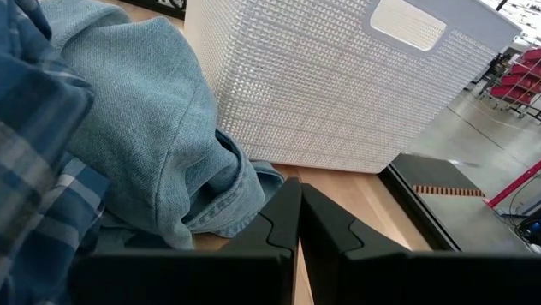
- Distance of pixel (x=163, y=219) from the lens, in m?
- Roughly 0.147 metres.
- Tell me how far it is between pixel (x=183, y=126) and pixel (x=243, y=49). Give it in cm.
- They're about 10.2 centimetres apart.
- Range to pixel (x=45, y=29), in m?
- It's roughly 0.116 metres from the lens.
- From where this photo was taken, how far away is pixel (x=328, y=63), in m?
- 0.244 metres.
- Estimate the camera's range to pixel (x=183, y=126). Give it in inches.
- Looks like 5.8 inches.
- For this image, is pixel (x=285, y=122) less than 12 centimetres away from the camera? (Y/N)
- N
